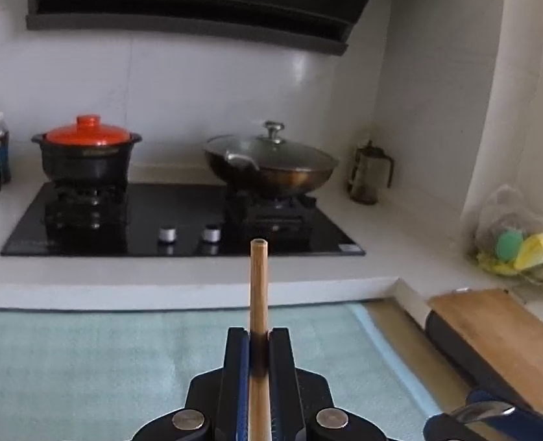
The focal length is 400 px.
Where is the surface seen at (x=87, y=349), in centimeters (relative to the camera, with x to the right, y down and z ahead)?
(-27.4, 19.1, 53.4)

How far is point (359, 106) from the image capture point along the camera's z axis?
1.258m

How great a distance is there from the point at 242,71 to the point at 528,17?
0.809 meters

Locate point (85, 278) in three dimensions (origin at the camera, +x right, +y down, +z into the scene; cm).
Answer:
(-30.8, 9.5, 61.3)

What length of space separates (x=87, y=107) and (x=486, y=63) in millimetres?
1042

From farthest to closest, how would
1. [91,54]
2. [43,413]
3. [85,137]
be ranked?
[91,54]
[85,137]
[43,413]

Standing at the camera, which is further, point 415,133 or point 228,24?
point 415,133

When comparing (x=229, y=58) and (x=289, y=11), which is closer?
(x=289, y=11)

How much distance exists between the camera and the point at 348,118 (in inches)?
49.64

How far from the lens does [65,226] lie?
76.2 cm

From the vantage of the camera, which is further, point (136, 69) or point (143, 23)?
point (136, 69)

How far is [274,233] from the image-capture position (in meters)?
0.891

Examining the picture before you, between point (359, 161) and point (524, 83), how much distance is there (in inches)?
22.37

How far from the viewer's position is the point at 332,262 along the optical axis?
0.812 meters

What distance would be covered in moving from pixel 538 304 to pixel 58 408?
94.4 cm

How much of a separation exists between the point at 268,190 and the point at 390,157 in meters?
0.510

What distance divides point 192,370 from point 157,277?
0.182 metres

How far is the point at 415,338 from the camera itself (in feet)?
2.298

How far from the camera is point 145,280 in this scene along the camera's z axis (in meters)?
0.642

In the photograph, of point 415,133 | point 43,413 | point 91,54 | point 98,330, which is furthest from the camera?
point 415,133

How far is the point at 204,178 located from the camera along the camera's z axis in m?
1.168

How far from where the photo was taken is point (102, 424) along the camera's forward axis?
421mm

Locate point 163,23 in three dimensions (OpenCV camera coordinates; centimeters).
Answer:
(-27.0, -50.5, 91.1)
